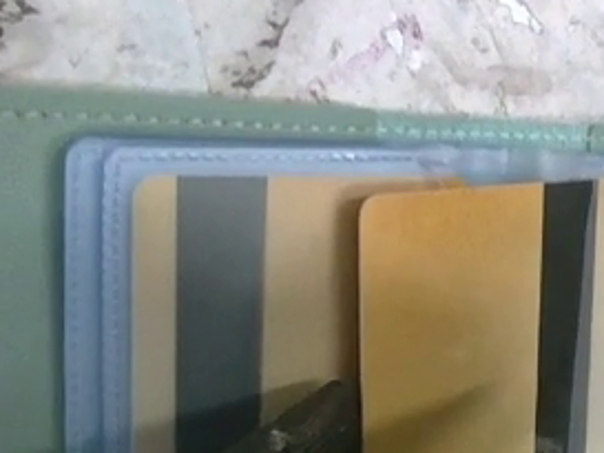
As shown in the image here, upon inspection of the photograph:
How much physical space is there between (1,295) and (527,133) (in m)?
0.085

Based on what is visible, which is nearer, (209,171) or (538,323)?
(209,171)

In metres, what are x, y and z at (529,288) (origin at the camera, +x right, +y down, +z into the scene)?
(0.039, 0.011, 0.161)

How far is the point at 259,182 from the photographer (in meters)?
0.143

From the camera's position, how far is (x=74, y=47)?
14.1 cm

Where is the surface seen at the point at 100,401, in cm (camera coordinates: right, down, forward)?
(-2.6, 2.4, 13.9)

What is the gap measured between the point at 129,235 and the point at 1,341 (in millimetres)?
21

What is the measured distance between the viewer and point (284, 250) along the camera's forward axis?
0.145m

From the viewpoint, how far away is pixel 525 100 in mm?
170

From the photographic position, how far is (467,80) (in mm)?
165

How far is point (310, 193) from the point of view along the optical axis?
5.75 inches

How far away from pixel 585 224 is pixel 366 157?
43mm

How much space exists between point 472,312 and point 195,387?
4.5cm

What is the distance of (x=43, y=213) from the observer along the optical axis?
135 millimetres

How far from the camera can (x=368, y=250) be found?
0.146 meters

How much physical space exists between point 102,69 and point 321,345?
49mm

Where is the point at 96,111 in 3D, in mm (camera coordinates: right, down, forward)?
(-26, -15, 138)

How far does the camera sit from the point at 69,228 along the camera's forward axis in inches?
5.29

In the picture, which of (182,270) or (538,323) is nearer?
(182,270)

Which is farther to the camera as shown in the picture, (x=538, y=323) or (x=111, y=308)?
(x=538, y=323)

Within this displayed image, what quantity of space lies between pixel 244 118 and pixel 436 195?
3.1 cm
